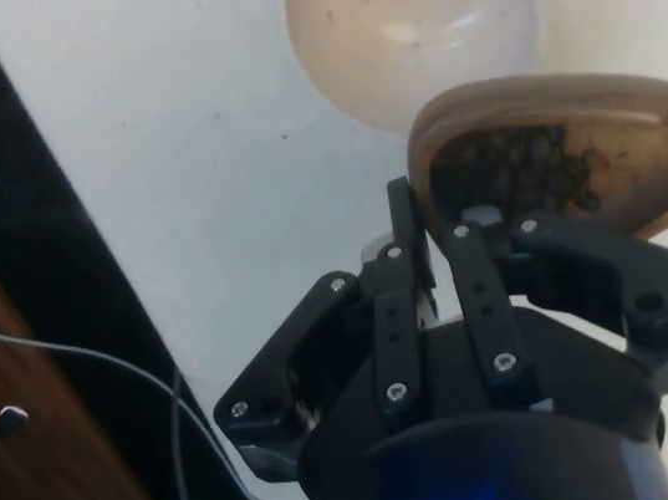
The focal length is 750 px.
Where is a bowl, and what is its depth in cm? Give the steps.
Pixel: (411, 56)
Endpoints: (302, 67), (530, 67)
Size in the image = 530 - 302 = 228 px
Actual size ~ 11.8 cm
Distance from the camera = focal length * actual size / size in the image = 750 * 11.8 / 228 = 38.8 cm
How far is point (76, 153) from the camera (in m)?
0.54
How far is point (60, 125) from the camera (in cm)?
52.3
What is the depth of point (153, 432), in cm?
96.9
